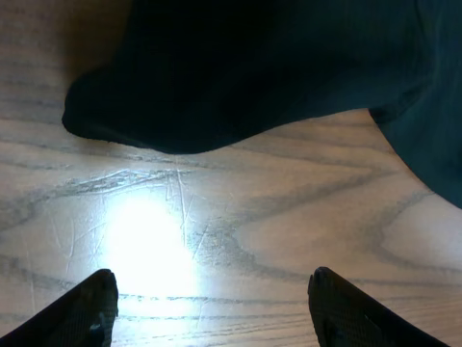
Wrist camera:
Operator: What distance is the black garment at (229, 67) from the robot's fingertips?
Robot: 8.6 centimetres.
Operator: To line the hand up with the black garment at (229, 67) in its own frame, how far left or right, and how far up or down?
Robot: Right: 0.7 centimetres, up: 5.5 centimetres.
